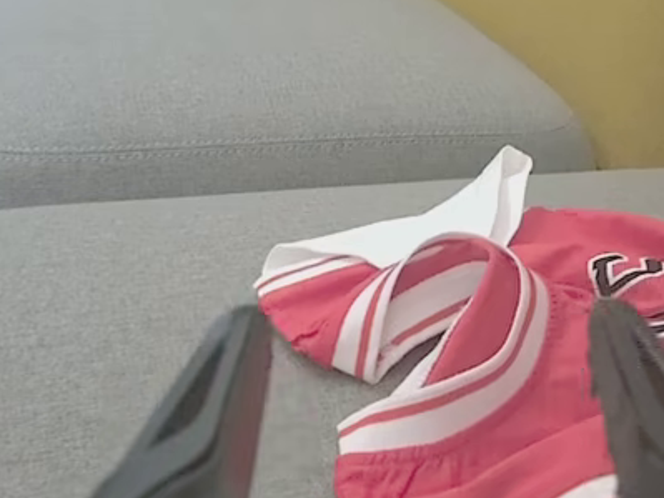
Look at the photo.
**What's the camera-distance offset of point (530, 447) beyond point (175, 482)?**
About 0.180 m

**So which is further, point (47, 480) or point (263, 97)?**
Point (263, 97)

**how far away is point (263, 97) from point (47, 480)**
About 0.443 m

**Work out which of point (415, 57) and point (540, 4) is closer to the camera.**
Point (415, 57)

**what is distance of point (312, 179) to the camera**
About 0.643 m

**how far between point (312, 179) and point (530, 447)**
About 0.411 m

